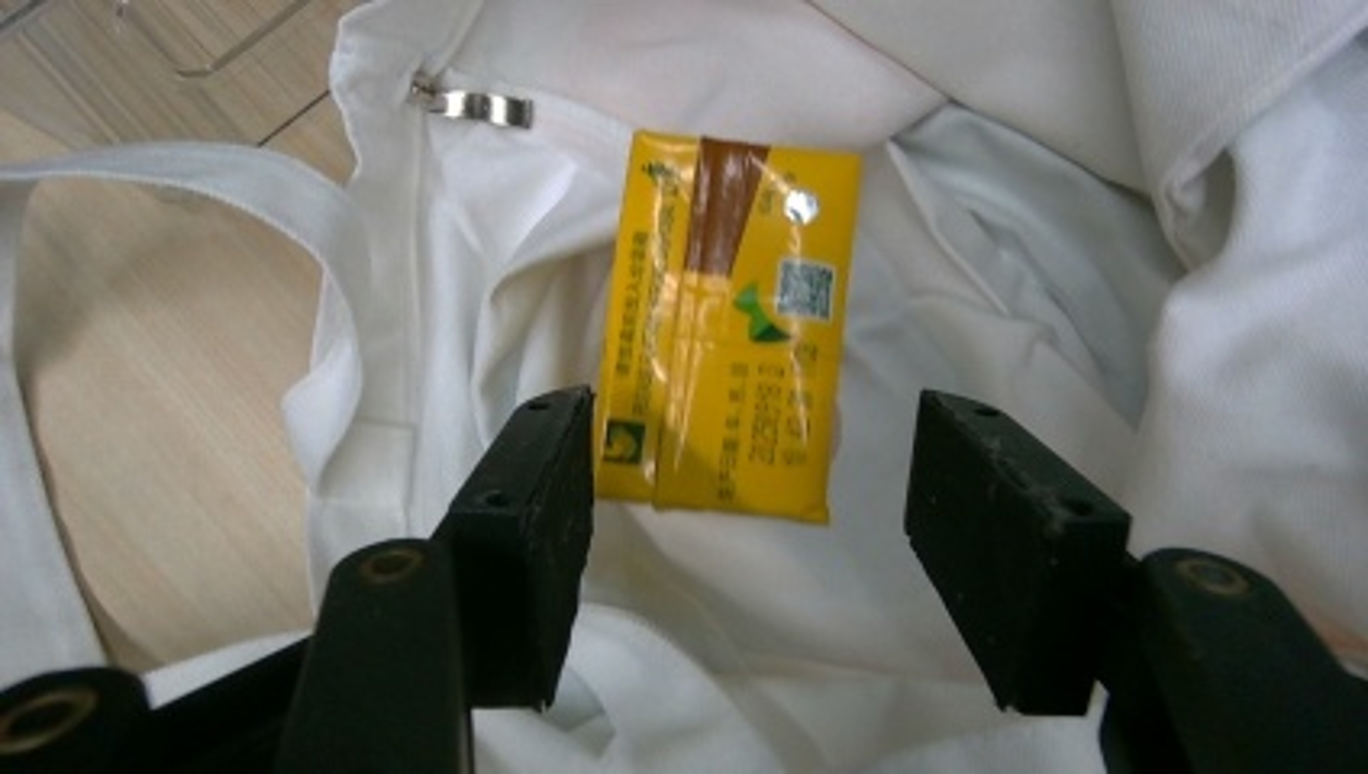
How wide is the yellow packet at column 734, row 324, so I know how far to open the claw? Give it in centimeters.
3.8 cm
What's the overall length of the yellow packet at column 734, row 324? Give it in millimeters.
61 mm
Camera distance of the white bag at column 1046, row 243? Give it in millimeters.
215 mm
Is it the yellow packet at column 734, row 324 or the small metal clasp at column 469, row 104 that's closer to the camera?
the yellow packet
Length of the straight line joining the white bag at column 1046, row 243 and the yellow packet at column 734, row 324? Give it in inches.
5.8 in
